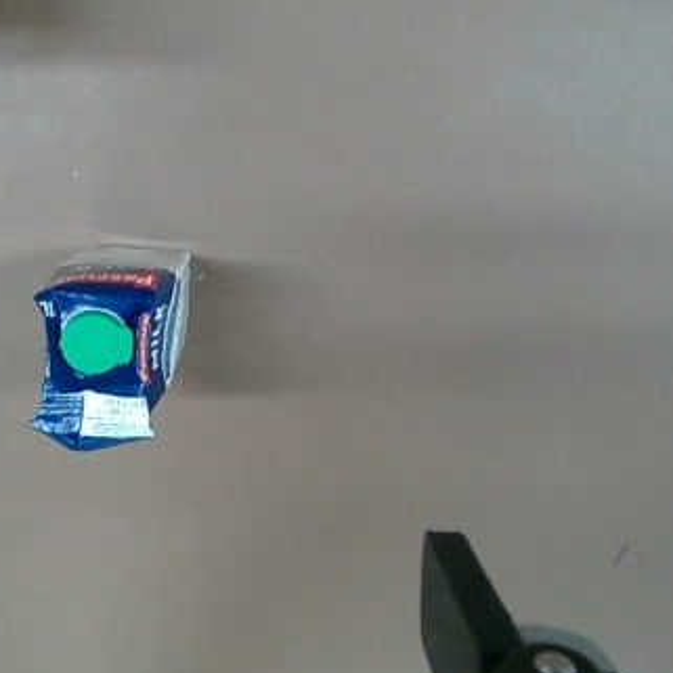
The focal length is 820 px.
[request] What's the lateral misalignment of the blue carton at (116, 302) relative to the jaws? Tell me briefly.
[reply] 53mm to the left, more or less.
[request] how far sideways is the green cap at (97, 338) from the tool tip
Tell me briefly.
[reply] 61mm to the left.
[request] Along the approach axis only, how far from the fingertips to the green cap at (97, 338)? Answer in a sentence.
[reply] The green cap at (97, 338) is 240mm ahead.
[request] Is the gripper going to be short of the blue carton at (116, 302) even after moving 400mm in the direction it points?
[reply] No.
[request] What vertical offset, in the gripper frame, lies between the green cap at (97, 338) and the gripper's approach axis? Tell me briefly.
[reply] 10mm up in the tool frame.
